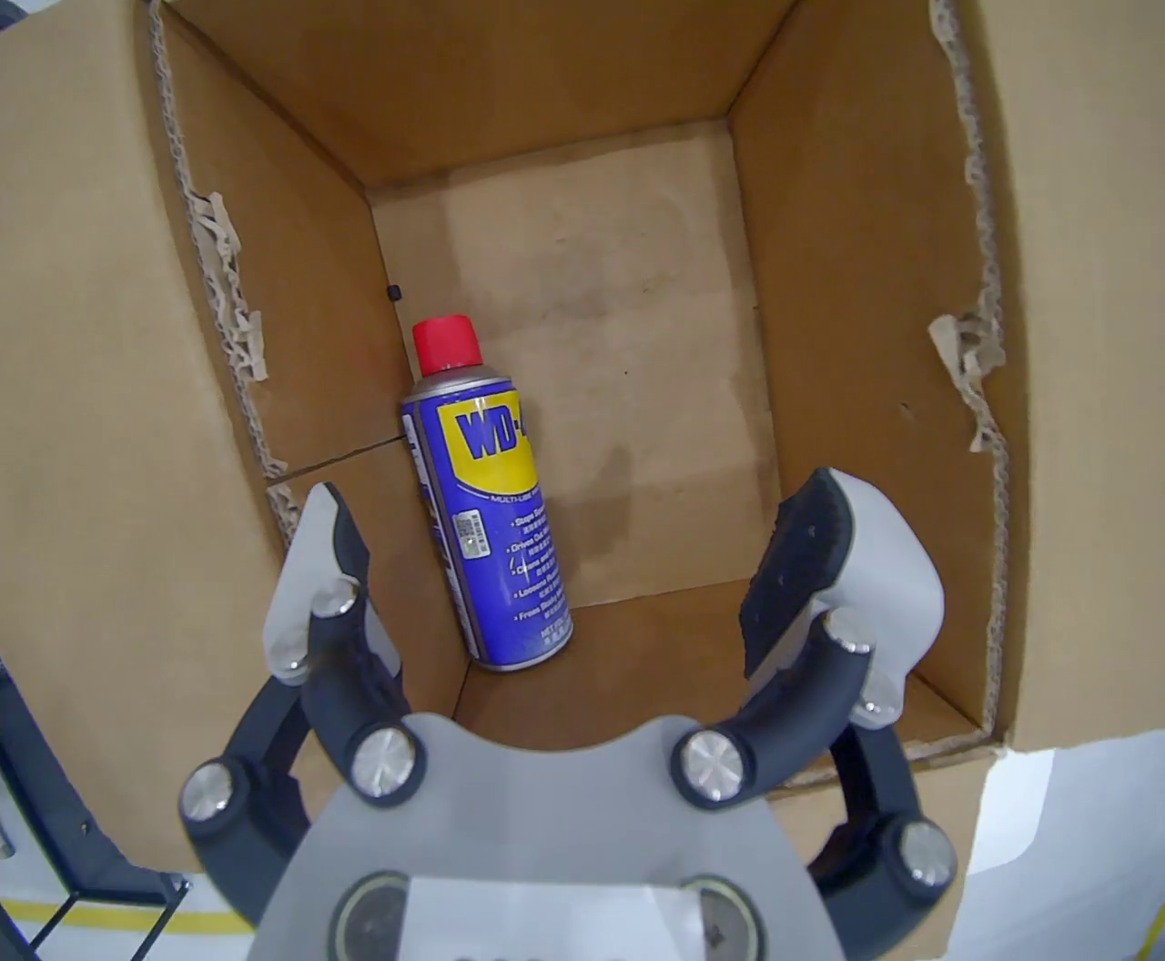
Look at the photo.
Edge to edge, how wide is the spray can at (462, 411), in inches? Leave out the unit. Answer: 2.3
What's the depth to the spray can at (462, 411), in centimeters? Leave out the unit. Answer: 21.4
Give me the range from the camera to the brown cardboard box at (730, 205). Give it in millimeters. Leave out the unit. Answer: 252
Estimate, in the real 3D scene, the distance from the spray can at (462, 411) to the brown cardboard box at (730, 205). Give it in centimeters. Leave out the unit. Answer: 20.2
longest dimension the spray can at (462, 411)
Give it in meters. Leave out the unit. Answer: 0.195
